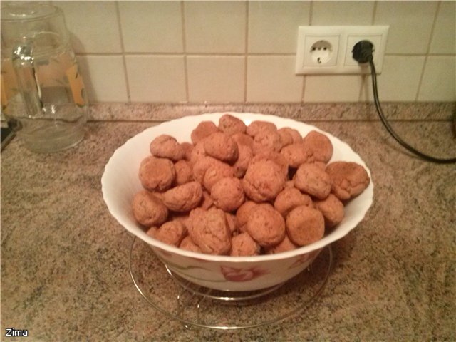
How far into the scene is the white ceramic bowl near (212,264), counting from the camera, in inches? roughly 21.5 inches
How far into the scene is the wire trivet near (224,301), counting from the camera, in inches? roughly 24.6 inches
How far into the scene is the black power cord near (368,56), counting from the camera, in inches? roughly 32.9 inches
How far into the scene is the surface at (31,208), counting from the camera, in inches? roughly 29.5 inches
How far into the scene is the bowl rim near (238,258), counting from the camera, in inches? roughly 20.8 inches
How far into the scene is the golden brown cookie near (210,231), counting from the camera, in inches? roughly 22.4 inches
